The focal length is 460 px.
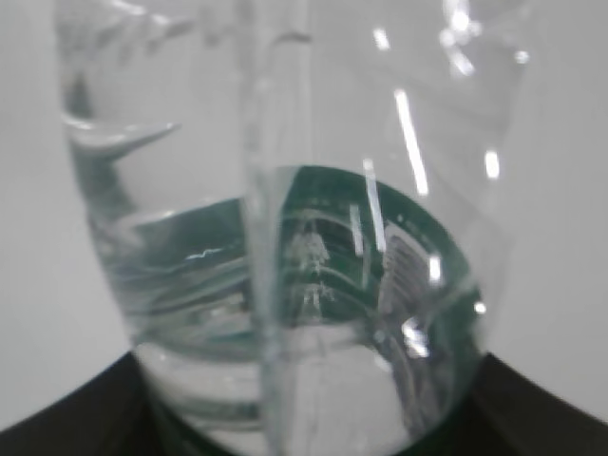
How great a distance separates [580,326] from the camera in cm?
26.5

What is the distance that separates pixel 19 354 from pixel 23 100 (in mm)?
143

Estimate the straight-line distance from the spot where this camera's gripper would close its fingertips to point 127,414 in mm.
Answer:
59

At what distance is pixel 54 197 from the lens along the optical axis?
0.297m

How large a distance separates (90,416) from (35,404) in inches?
10.16

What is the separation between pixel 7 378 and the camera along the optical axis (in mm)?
252

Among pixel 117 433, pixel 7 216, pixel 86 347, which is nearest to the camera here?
pixel 117 433

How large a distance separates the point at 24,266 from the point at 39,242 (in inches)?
0.75

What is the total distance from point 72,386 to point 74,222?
0.108 meters

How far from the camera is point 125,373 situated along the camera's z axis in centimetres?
8.1

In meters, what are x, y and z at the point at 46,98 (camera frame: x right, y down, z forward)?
(-0.159, -0.069, 0.287)

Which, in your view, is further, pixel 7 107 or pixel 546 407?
pixel 7 107

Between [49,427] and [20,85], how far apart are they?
256 millimetres

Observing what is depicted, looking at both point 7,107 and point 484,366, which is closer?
point 484,366

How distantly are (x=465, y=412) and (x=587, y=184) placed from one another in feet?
0.797

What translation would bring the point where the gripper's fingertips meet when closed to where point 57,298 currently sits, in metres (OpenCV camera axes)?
(-0.158, 0.031, 0.179)

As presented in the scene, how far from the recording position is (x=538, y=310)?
0.888 feet

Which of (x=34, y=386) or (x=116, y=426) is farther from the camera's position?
(x=34, y=386)

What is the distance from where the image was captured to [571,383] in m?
0.261

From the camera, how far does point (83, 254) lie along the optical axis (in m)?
0.329

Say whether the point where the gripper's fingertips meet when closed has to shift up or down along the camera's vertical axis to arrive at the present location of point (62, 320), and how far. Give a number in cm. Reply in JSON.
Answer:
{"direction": "down", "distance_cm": 4.6}

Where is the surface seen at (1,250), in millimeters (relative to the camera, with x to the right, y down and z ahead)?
(-161, 21, 248)

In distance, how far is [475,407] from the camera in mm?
71

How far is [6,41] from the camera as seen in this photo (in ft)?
0.825

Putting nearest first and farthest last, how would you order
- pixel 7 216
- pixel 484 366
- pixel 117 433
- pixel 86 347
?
pixel 117 433, pixel 484 366, pixel 7 216, pixel 86 347

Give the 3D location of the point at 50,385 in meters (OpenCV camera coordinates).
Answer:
(-0.156, 0.107, 0.287)

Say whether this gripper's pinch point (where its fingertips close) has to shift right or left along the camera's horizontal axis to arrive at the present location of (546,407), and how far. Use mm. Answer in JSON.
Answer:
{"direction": "right", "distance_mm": 37}
